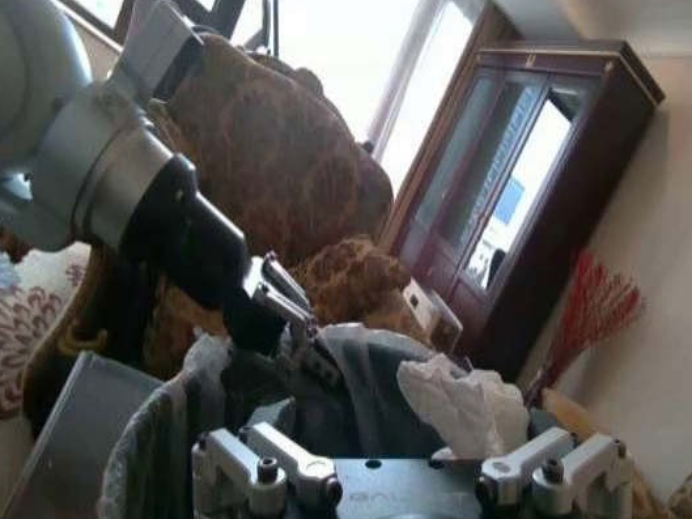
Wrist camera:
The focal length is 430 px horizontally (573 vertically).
Input: I'd like to know which is nearer the camera: pixel [81, 335] or pixel [577, 298]. Answer in JSON.
Output: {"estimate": "pixel [81, 335]"}
Input: I'd like to know which is nearer the camera: pixel [21, 369] or pixel [300, 232]. Answer in JSON.
Output: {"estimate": "pixel [21, 369]"}
Input: I'd like to know which is nearer the camera: pixel [633, 399] or pixel [444, 199]. Answer in JSON.
Output: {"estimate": "pixel [633, 399]"}
Input: What is the true 3D distance from pixel [577, 298] to pixel [444, 199], in m? Answer in JSON.
Output: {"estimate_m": 1.45}
Input: What distance separates pixel [610, 319] from the camera, in m? Answer in JSON.
Output: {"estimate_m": 2.21}
